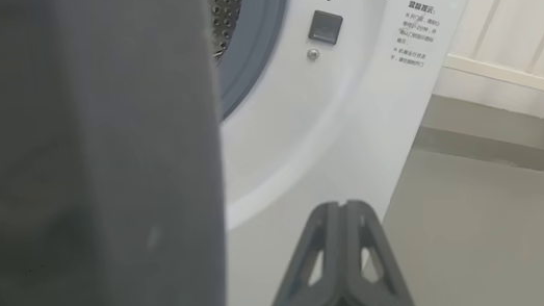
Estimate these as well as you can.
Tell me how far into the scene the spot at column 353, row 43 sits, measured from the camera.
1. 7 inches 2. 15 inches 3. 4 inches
2
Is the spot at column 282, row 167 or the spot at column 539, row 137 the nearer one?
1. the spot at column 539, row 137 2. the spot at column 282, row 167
2
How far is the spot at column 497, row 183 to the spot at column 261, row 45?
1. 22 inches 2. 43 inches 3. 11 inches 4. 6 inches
2
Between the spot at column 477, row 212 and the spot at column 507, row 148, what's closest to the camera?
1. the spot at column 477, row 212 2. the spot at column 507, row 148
1
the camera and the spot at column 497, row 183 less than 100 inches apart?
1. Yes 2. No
1
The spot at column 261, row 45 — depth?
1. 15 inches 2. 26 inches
1
